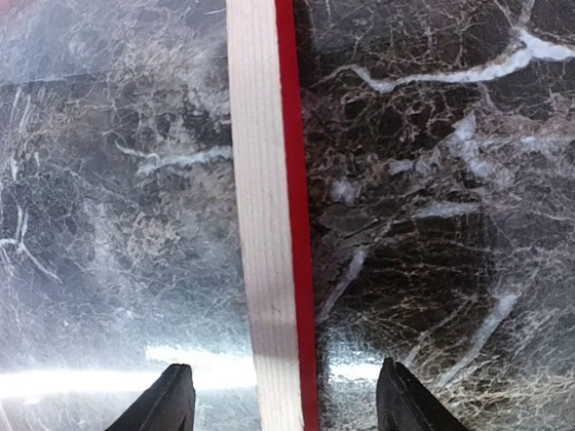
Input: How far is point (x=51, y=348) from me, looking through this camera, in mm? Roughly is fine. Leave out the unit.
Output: 182
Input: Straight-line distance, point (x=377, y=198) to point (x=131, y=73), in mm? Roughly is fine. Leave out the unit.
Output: 113
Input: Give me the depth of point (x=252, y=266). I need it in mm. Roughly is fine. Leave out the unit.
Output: 112
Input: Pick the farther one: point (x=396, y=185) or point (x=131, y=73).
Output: point (x=131, y=73)
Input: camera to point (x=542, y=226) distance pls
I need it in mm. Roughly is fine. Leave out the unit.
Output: 92
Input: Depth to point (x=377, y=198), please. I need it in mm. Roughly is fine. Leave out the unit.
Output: 108
